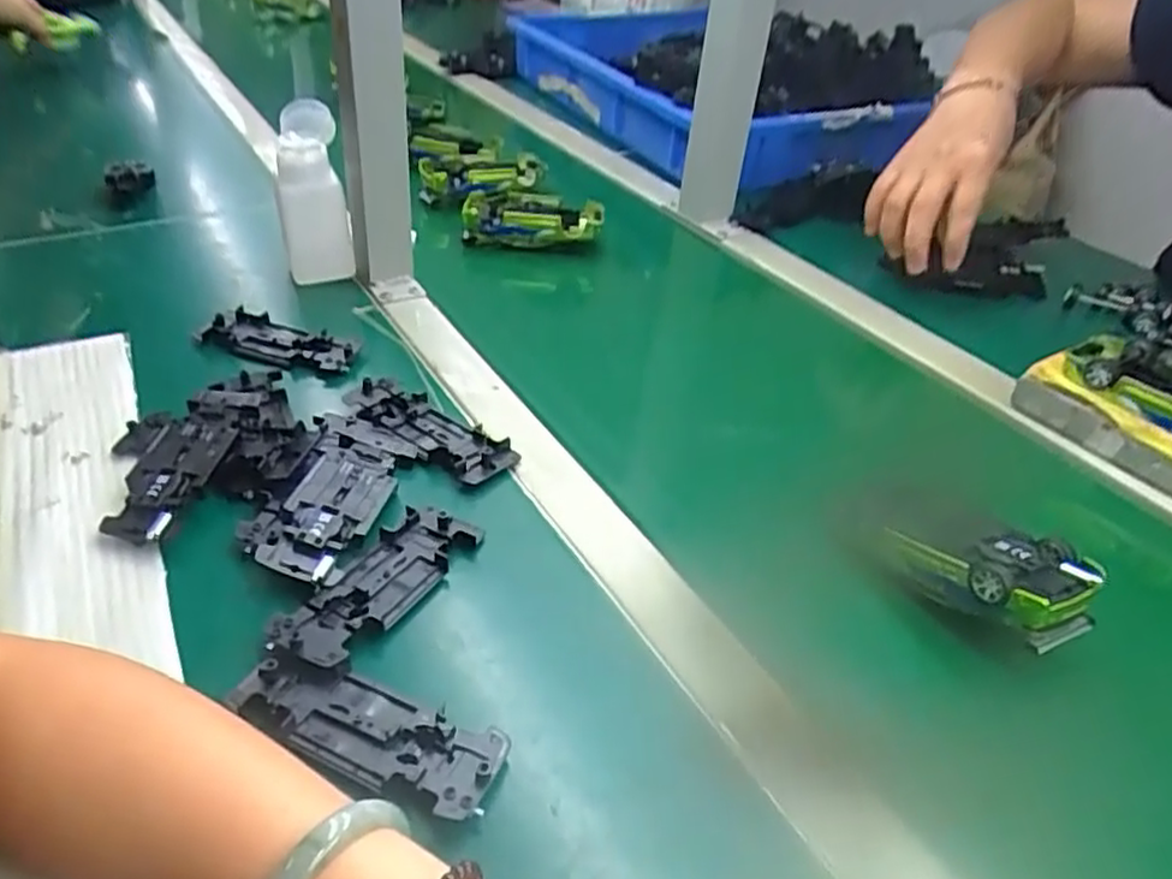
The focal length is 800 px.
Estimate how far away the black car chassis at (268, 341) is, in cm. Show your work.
Opposite edges: (211, 320), (352, 366)
Actual size ≈ 10.8 cm
Apparent size = √((352 − 211)² + (366 − 320)²) = 148 px
Depth = focal length × actual size / apparent size = 800 × 10.8 / 148 = 58.4 cm
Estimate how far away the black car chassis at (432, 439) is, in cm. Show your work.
Opposite edges: (352, 392), (500, 473)
Actual size ≈ 10.8 cm
Apparent size = √((500 − 352)² + (473 − 392)²) = 169 px
Depth = focal length × actual size / apparent size = 800 × 10.8 / 169 = 51.1 cm
